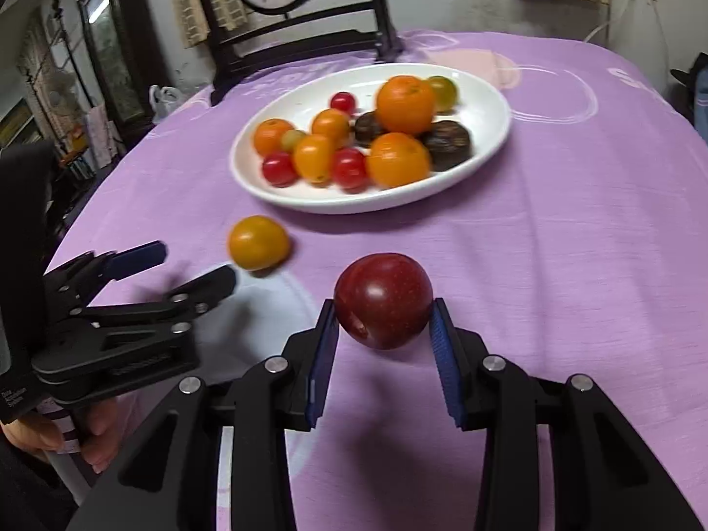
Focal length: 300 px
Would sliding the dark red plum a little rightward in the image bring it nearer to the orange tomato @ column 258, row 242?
no
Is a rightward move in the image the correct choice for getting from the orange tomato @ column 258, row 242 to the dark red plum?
yes
